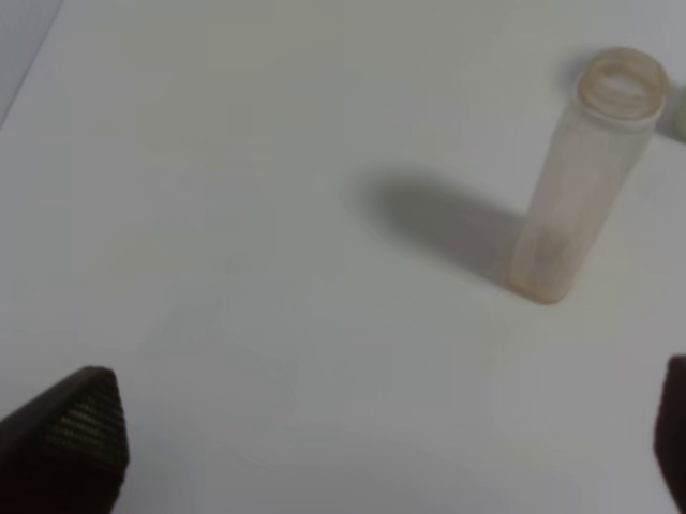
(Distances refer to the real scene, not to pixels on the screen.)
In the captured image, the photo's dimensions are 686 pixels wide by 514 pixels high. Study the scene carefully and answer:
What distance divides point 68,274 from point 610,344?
0.313m

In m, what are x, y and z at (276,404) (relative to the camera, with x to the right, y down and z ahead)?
(-0.034, 0.078, 0.337)

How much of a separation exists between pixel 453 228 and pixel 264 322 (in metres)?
0.134

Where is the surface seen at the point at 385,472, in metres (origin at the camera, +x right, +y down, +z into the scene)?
(0.021, 0.106, 0.315)

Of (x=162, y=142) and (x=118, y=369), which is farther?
(x=162, y=142)

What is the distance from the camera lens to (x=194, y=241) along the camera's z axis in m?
0.407

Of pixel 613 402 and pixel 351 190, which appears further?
pixel 351 190

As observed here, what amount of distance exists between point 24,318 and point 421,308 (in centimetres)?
22.5

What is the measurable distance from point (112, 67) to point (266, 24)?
0.428 feet

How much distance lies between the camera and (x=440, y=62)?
51.5 centimetres

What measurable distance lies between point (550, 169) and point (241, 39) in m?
0.320

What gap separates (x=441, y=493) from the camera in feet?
1.011

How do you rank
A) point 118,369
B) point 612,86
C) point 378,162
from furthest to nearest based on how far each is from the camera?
point 378,162 → point 118,369 → point 612,86

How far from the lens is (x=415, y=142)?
459 millimetres

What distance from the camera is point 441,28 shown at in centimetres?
54.4

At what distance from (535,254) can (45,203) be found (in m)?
0.309

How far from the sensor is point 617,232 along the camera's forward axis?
40.8 cm

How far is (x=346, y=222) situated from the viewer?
41.5 centimetres

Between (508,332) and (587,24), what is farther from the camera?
(587,24)

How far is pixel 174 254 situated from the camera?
0.401 metres

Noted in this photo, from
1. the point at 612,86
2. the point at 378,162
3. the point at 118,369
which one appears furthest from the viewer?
the point at 378,162

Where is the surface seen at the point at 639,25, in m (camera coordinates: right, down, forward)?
(0.245, -0.188, 0.542)

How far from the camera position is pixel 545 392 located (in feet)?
1.116
